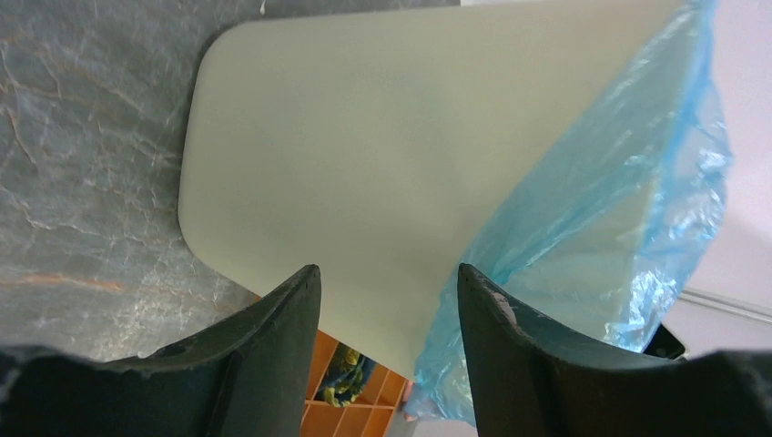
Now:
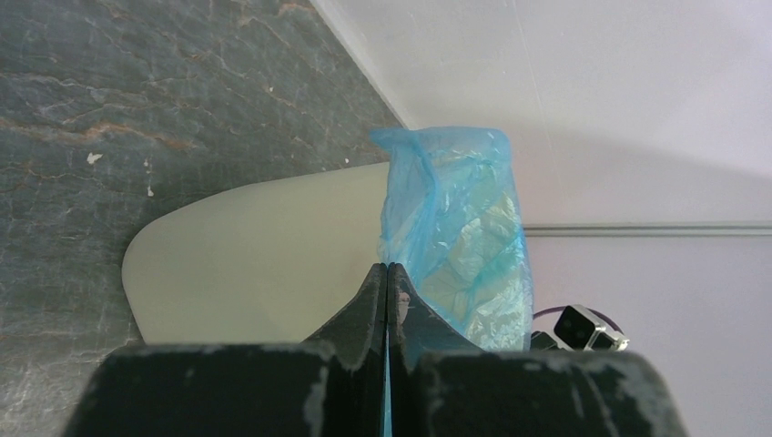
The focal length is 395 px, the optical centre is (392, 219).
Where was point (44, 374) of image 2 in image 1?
[99, 139]
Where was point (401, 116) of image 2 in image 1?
hidden
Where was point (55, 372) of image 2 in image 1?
[110, 144]
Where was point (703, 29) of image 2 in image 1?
out of view
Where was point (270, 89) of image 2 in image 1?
out of view
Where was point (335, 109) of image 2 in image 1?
hidden
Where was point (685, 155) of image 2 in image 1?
[735, 215]
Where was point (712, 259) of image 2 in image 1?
[715, 332]
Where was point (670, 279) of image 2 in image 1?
hidden
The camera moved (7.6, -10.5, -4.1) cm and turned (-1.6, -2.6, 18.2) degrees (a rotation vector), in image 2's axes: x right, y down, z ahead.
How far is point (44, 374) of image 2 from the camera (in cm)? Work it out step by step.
In image 1: (99, 139)
Lens distortion: small
Without the rotation = (99, 139) rotated by (1.6, 2.6, -18.2) degrees = (113, 221)
Parallax in y = 221 − 374 = -153 px
Pixels from centre = 221 − 219 = 2 px
Depth = (focal length × move down − pixels from centre × move ahead) / parallax = (395 × (-10.5) − 2 × (-4.1)) / (-153) = (-4147.5 − (-8.2)) / (-153) = -4139.3 / (-153) = 27.1 cm
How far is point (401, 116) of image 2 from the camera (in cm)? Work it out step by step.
In image 1: hidden, so can't triangulate
Depth by eye ≈ 73.1 cm
